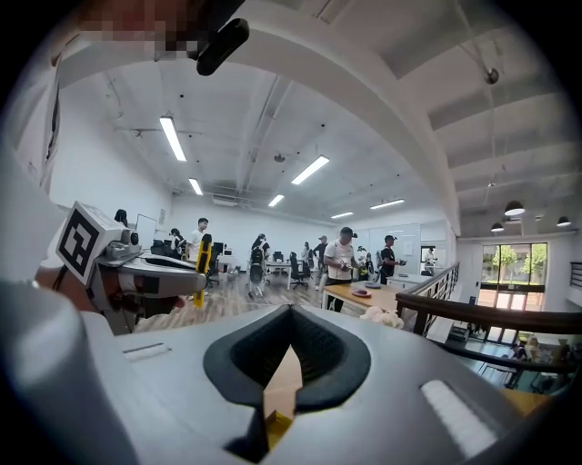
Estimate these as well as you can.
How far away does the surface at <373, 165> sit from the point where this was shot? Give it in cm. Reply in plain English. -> Seen from the camera, the surface at <373, 165> lies at a depth of 329 centimetres.
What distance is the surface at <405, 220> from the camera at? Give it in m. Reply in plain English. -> The camera sees the surface at <405, 220> at a depth of 4.04 metres.
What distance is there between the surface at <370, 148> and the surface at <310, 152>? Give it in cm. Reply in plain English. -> The distance from the surface at <370, 148> to the surface at <310, 152> is 146 centimetres.
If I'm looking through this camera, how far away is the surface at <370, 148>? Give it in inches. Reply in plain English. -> In this image, the depth of the surface at <370, 148> is roughly 105 inches.
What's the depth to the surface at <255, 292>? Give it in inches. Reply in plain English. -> From the viewpoint of this photo, the surface at <255, 292> is 132 inches away.
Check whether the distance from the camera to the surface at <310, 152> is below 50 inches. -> No
